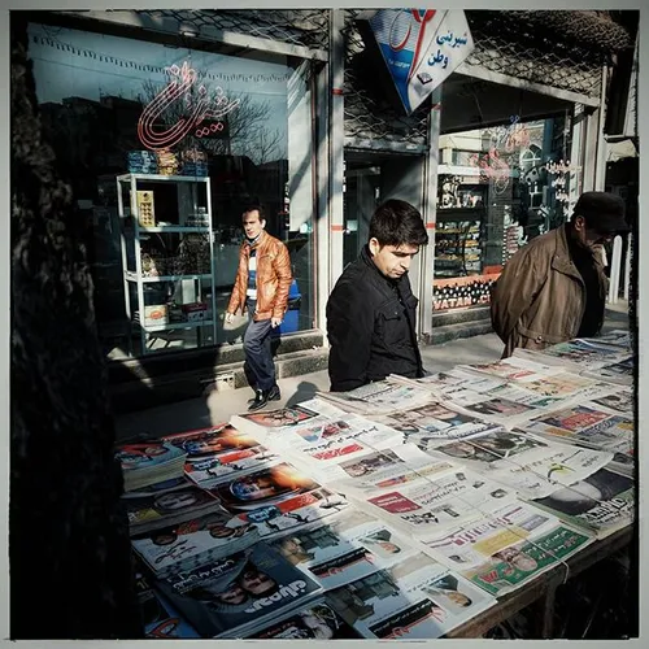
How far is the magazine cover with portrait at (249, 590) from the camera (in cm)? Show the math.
Edge pixels: (157, 582), (322, 592)
Actual size ~ 38.6 cm
Apparent size = sqrt((322 - 157)**2 + (592 - 582)**2) = 165 px
Focal length ~ 550 px
Depth = focal length * actual size / apparent size = 550 * 38.6 / 165 = 128.7 cm
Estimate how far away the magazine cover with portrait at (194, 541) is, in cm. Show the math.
Edge pixels: (141, 561), (252, 524)
Actual size ~ 30.7 cm
Apparent size = sqrt((252 - 141)**2 + (561 - 524)**2) = 117 px
Depth = focal length * actual size / apparent size = 550 * 30.7 / 117 = 144.3 cm
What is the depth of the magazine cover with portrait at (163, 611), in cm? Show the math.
Edge pixels: (135, 573), (196, 638)
Actual size ~ 19.5 cm
Apparent size = sqrt((196 - 135)**2 + (638 - 573)**2) = 89 px
Depth = focal length * actual size / apparent size = 550 * 19.5 / 89 = 120.5 cm
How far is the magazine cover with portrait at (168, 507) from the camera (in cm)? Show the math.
Edge pixels: (128, 519), (218, 499)
Actual size ~ 26.8 cm
Apparent size = sqrt((218 - 128)**2 + (519 - 499)**2) = 92 px
Depth = focal length * actual size / apparent size = 550 * 26.8 / 92 = 160.2 cm
